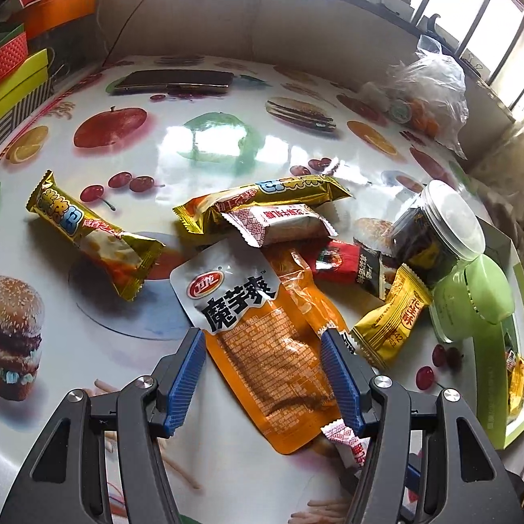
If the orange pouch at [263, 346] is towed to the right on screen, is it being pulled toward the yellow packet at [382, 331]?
yes
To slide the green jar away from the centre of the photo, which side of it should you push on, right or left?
left
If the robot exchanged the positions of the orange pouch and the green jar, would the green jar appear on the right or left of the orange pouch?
left
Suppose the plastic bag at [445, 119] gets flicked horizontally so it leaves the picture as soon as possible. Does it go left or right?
right
